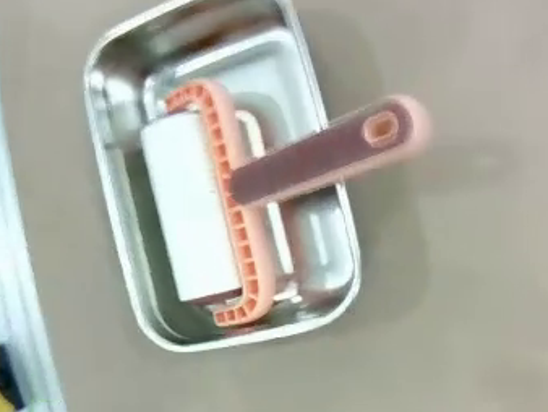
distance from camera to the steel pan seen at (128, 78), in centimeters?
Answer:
35.1cm
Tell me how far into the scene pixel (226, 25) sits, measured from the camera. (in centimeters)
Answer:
33.7cm
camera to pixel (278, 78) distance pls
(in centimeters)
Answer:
34.8cm
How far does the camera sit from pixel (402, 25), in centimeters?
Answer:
32.8cm
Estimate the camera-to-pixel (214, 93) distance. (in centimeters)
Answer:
31.3cm
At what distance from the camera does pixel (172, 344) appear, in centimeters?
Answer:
30.0cm
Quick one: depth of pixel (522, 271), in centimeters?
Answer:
30.1cm
